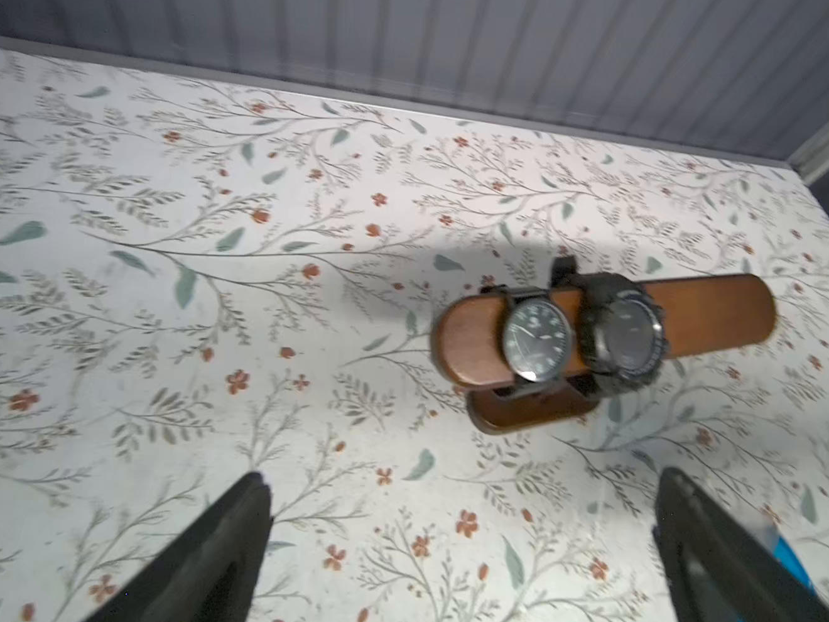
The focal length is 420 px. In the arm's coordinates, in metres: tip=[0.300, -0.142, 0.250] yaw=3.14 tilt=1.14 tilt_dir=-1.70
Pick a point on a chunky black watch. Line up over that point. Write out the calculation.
Chunky black watch: at (625, 338)
Where the gripper would land: (356, 563)
Offset right in the image ≈ 0.114 m
Offset up in the image ≈ 0.084 m
Image right, in the arm's axes = (cos(yaw), sin(yaw)) = (cos(3.14), sin(3.14)) = (-1.000, 0.002)
Image up, in the arm's axes = (-sin(yaw), cos(yaw)) = (-0.002, -1.000)
Move = offset right · image right + offset up · image up = 0.114 · (-1.000, 0.002) + 0.084 · (-0.002, -1.000) = (-0.114, -0.084) m
Target = tip + move = (0.300, -0.142) + (-0.114, -0.084) = (0.186, -0.226) m
Length of the move = √((-0.114)² + (-0.084)²) = 0.142 m
Lined up before moving (within 0.02 m)? 0.142 ≥ 0.02, so no
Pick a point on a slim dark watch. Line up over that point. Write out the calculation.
Slim dark watch: at (537, 342)
Where the gripper would land: (356, 563)
Offset right in the image ≈ 0.066 m
Offset up in the image ≈ 0.079 m
Image right, in the arm's axes = (cos(yaw), sin(yaw)) = (cos(3.14), sin(3.14)) = (-1.000, 0.002)
Image up, in the arm's axes = (-sin(yaw), cos(yaw)) = (-0.002, -1.000)
Move = offset right · image right + offset up · image up = 0.066 · (-1.000, 0.002) + 0.079 · (-0.002, -1.000) = (-0.066, -0.079) m
Target = tip + move = (0.300, -0.142) + (-0.066, -0.079) = (0.234, -0.221) m
Length of the move = √((-0.066)² + (-0.079)²) = 0.103 m
Lined up before moving (within 0.02 m)? 0.103 ≥ 0.02, so no
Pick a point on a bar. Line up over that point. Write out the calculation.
Bar: at (720, 313)
Where the gripper would land: (356, 563)
Offset right in the image ≈ 0.205 m
Offset up in the image ≈ 0.120 m
Image right, in the arm's axes = (cos(yaw), sin(yaw)) = (cos(3.14), sin(3.14)) = (-1.000, 0.002)
Image up, in the arm's axes = (-sin(yaw), cos(yaw)) = (-0.002, -1.000)
Move = offset right · image right + offset up · image up = 0.205 · (-1.000, 0.002) + 0.120 · (-0.002, -1.000) = (-0.205, -0.120) m
Target = tip + move = (0.300, -0.142) + (-0.205, -0.120) = (0.095, -0.262) m
Length of the move = √((-0.205)² + (-0.120)²) = 0.238 m
Lined up before moving (within 0.02 m)? 0.238 ≥ 0.02, so no
